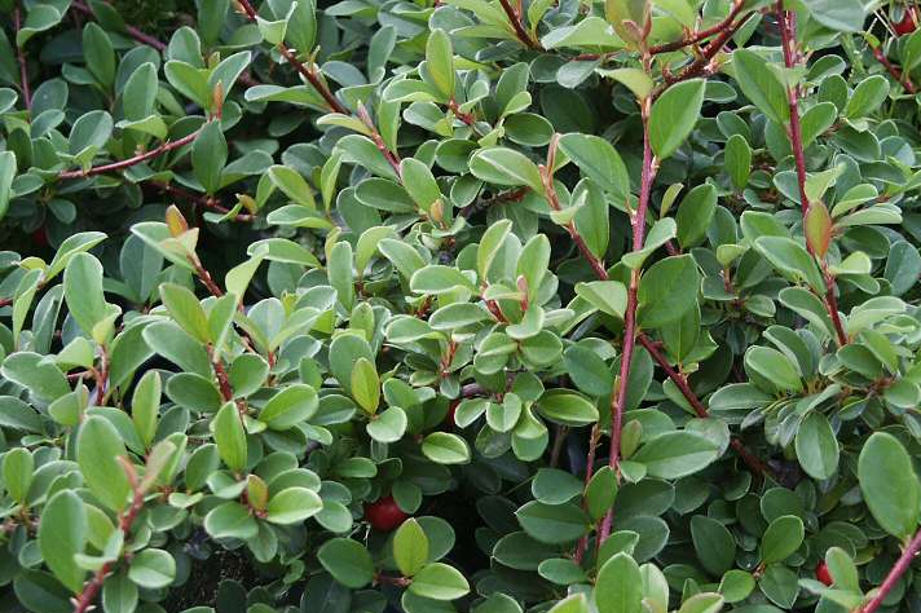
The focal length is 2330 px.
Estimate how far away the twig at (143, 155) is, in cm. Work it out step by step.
Edges: (56, 176), (210, 124)
Real span ≈ 4.3 cm
Span in pixels = √((210 − 56)² + (176 − 124)²) = 163 px
Distance = focal length × real span / span in pixels = 2330 × 4.3 / 163 = 61.5 cm
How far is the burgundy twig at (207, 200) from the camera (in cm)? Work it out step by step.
Edges: (146, 184), (251, 201)
Real span ≈ 2.9 cm
Span in pixels = √((251 − 146)² + (201 − 184)²) = 106 px
Distance = focal length × real span / span in pixels = 2330 × 2.9 / 106 = 63.7 cm
